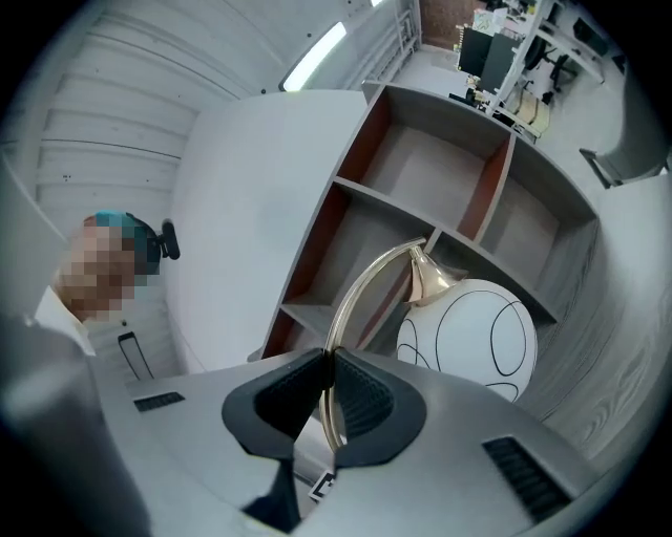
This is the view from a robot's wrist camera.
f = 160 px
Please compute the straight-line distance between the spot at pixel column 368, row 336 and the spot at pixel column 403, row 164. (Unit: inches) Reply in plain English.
Straight-line distance, the spot at pixel column 368, row 336 to the spot at pixel column 403, row 164: 17 in.
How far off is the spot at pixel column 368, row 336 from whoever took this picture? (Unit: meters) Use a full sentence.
The spot at pixel column 368, row 336 has a depth from the camera of 0.30 m.
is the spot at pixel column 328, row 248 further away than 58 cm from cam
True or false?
False.
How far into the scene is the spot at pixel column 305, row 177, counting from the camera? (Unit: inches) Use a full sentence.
Relative to the camera, the spot at pixel column 305, row 177 sits at a depth of 18 in.
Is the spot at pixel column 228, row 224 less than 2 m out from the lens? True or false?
True.
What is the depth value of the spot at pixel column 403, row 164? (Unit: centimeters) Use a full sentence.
The depth of the spot at pixel column 403, row 164 is 35 cm.
